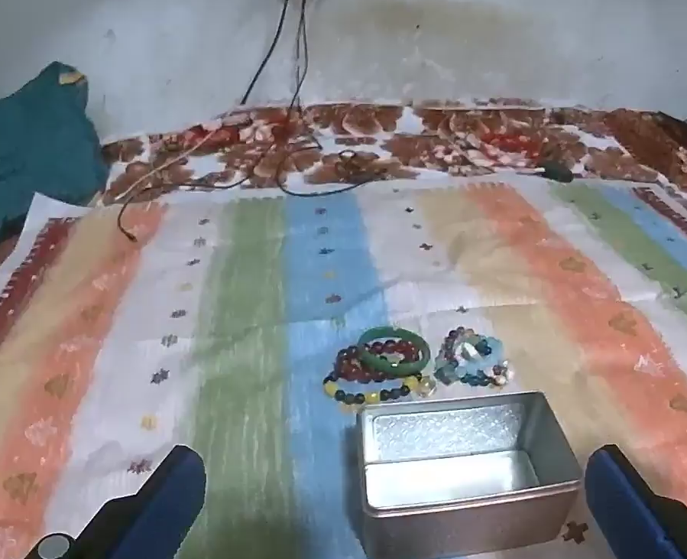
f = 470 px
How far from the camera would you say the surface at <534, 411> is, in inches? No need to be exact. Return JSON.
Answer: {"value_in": 13}
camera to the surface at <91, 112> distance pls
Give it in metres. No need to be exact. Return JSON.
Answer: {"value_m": 1.03}
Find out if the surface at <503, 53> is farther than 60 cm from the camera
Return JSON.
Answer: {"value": true}
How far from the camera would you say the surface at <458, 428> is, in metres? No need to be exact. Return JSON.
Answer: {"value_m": 0.33}
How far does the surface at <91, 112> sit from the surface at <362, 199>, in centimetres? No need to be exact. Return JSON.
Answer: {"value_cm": 79}
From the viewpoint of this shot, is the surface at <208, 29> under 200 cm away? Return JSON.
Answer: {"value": true}
